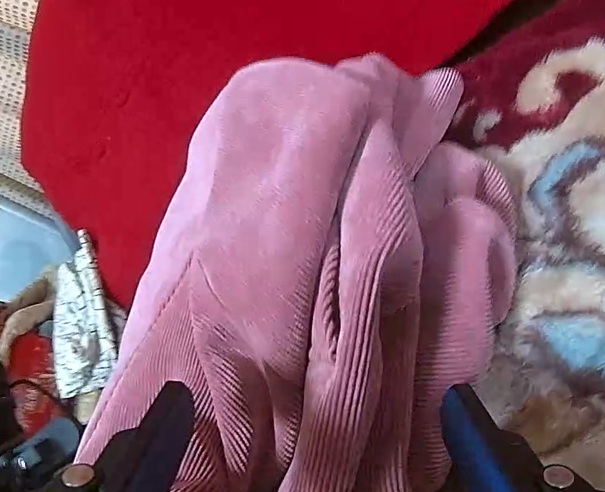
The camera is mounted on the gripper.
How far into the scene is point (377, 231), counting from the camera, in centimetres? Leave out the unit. 12.2
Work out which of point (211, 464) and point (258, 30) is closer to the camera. point (211, 464)
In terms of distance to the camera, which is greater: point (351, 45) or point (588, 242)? point (351, 45)
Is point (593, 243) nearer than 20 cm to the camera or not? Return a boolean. true
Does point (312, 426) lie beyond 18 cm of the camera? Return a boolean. false
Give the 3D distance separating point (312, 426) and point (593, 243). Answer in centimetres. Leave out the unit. 10.9
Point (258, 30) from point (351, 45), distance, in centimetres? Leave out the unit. 10.2
